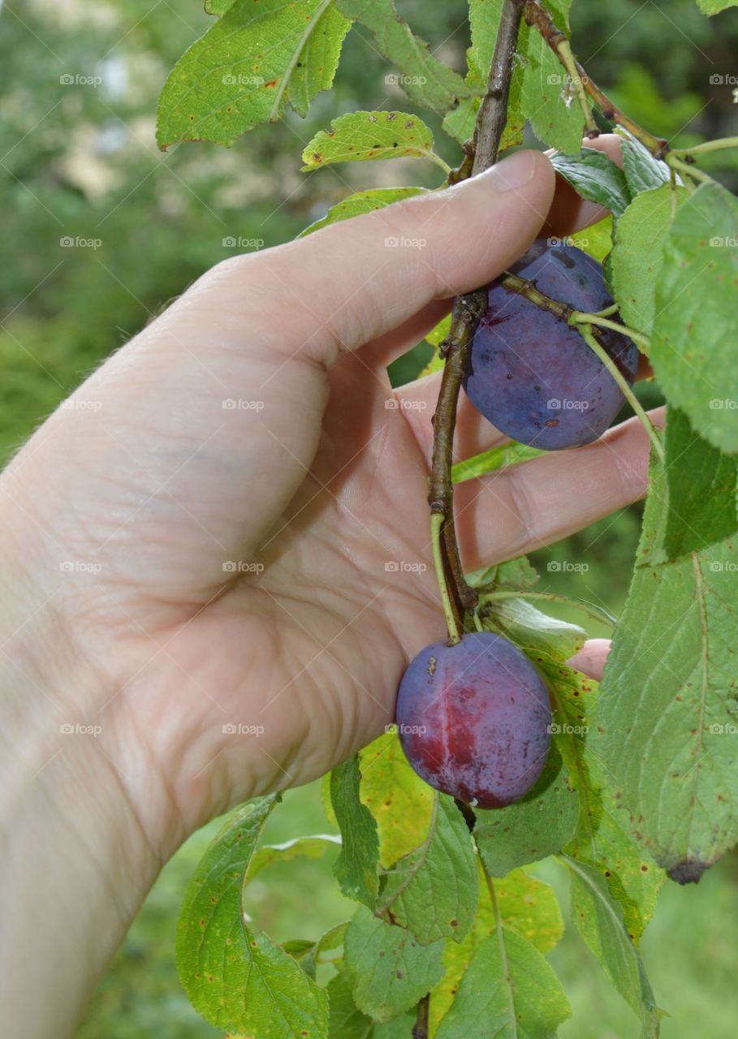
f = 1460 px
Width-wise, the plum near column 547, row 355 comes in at 0.03 m.
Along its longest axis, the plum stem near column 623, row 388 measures 0.03 m.
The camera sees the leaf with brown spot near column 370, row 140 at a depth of 0.30 m.
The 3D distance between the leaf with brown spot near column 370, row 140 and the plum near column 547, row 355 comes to 0.06 m.
